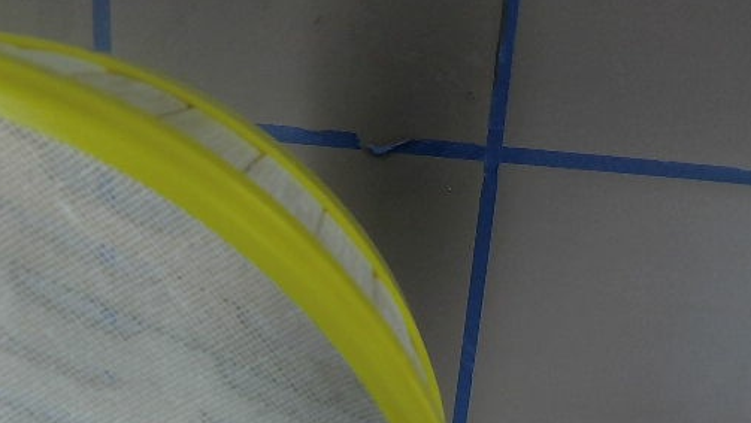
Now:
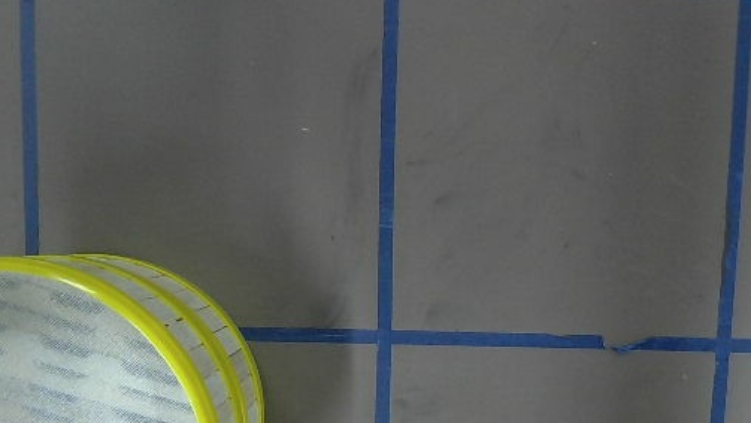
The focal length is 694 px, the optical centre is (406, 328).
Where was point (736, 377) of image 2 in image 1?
[505, 190]
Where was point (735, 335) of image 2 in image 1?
[507, 143]
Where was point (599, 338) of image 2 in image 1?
[354, 136]
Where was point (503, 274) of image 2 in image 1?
[244, 50]
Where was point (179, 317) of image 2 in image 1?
out of view
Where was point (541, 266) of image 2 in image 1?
[288, 44]
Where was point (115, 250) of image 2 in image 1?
out of view
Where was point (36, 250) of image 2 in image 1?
out of view
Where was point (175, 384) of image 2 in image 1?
out of view
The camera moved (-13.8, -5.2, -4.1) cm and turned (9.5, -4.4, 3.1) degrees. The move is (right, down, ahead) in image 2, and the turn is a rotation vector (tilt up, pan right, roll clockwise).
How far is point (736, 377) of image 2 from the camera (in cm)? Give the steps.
In image 1: (505, 190)
Lens distortion: small
With the camera's turn undone = (505, 190) rotated by (-9.5, 4.4, -3.1) degrees = (553, 299)
Shift in x = 553 - 736 = -183 px
Pixels from centre = 553 - 406 = 147 px
Depth = (focal length * move right - pixels from centre * move ahead) / shift = (694 * (-13.8) - 147 * (-4.1)) / (-183) = (-9577.2 - (-602.7)) / (-183) = -8974.5 / (-183) = 49.0 cm
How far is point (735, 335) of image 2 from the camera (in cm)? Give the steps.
In image 1: (507, 143)
Lens distortion: small
With the camera's turn undone = (507, 143) rotated by (-9.5, 4.4, -3.1) degrees = (551, 254)
Shift in x = 551 - 735 = -184 px
Pixels from centre = 551 - 406 = 145 px
Depth = (focal length * move right - pixels from centre * move ahead) / shift = (694 * (-13.8) - 145 * (-4.1)) / (-184) = (-9577.2 - (-594.5)) / (-184) = -8982.7 / (-184) = 48.8 cm
